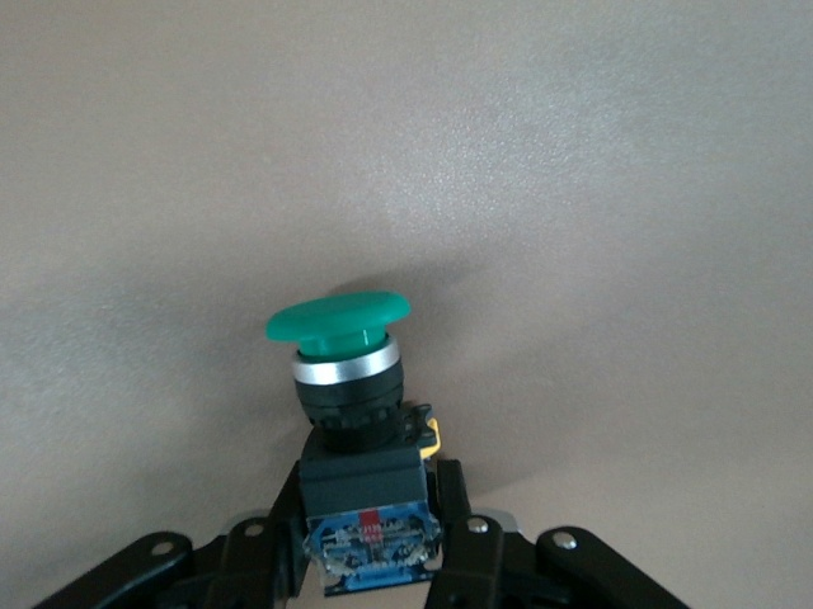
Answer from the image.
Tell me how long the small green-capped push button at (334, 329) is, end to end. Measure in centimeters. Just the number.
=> 3.5
